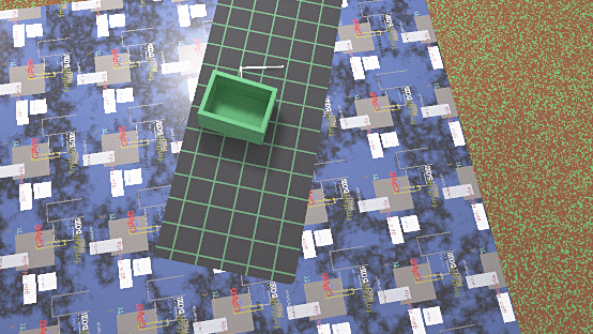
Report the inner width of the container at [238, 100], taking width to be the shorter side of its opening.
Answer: 71 millimeters
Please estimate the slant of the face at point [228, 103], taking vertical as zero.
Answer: 90°
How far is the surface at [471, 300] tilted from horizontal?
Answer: 0°
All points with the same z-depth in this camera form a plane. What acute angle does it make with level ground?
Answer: 16°
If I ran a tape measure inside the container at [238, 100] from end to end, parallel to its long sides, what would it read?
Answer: 103 millimeters
